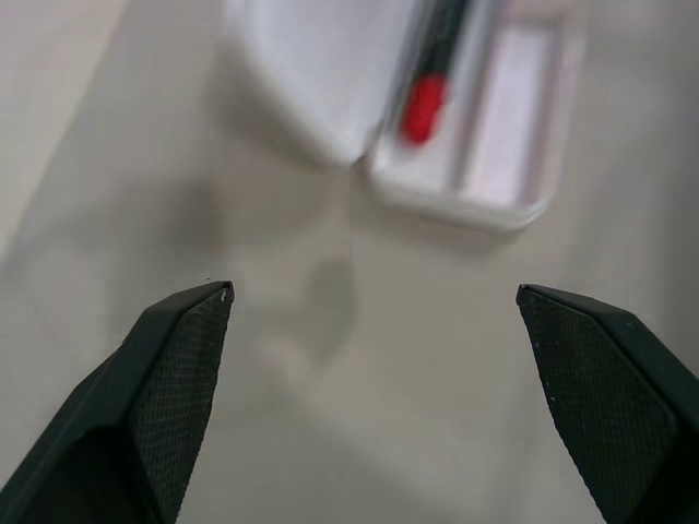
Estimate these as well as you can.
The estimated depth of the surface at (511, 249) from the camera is 19.5 cm.
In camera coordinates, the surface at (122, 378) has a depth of 6.0 cm.
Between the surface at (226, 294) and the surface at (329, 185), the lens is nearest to the surface at (226, 294).
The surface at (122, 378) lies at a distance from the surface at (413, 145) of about 18.6 cm.
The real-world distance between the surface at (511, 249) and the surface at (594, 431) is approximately 13.1 cm.
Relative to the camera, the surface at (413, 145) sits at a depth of 21.8 cm.
